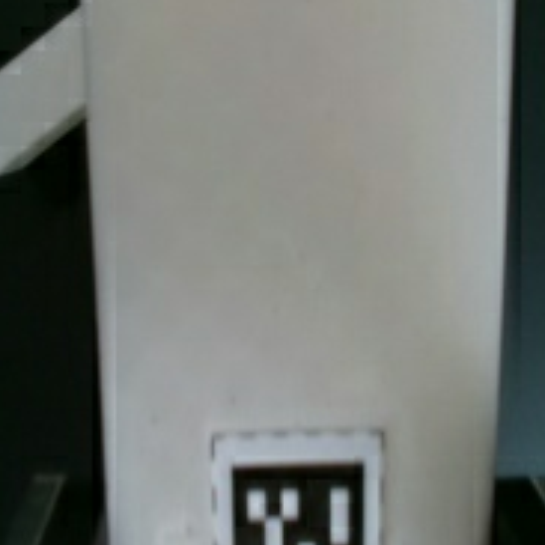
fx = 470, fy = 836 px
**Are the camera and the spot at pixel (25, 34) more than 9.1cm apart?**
yep

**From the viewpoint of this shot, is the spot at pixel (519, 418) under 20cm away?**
nope

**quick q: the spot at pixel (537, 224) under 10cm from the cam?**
nope

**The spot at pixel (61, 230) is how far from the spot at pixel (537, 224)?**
23.7cm

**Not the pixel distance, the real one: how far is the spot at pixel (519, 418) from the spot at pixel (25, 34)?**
26.9cm

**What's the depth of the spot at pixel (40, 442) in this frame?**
23.9cm

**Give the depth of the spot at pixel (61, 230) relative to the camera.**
22.7cm

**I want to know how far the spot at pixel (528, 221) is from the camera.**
24.1cm

